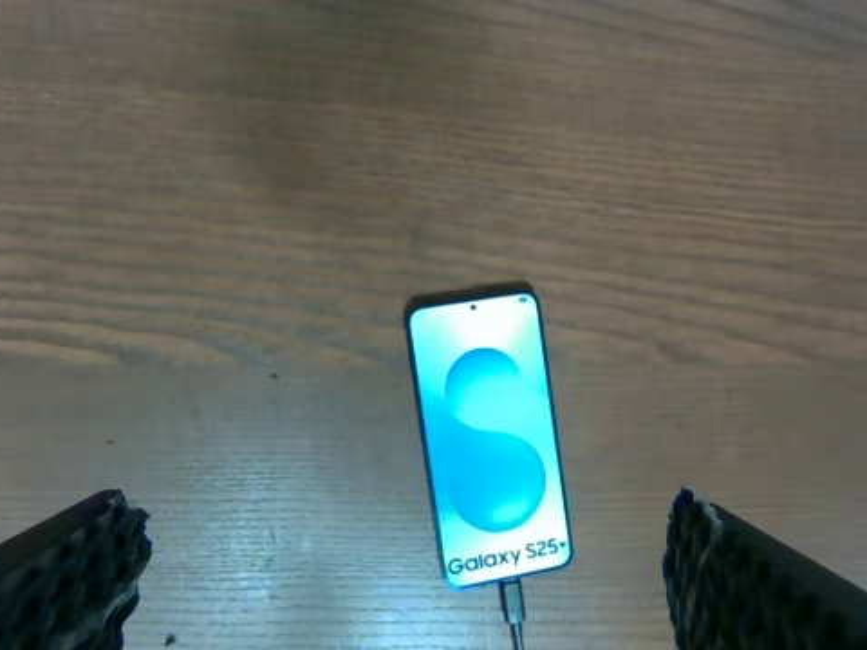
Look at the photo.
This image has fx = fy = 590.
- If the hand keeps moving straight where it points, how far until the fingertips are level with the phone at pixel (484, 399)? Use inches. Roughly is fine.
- Around 8 in forward.
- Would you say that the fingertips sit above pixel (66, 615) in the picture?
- Yes.
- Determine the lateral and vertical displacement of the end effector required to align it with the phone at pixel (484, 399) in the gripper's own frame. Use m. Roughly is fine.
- Shift 0.04 m right and 0.10 m down.
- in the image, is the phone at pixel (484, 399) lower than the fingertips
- No.
